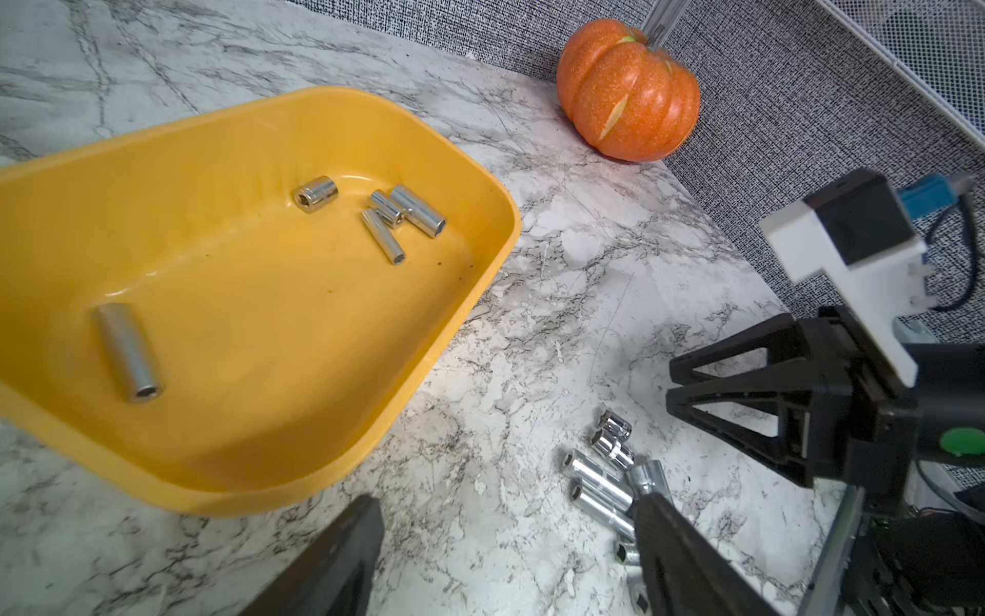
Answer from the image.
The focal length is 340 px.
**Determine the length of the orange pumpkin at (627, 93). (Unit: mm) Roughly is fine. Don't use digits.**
two hundred one millimetres

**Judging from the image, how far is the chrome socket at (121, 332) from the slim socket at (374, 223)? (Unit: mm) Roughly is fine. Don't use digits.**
one hundred thirty-eight millimetres

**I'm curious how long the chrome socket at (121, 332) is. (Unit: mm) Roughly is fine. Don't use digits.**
forty-seven millimetres

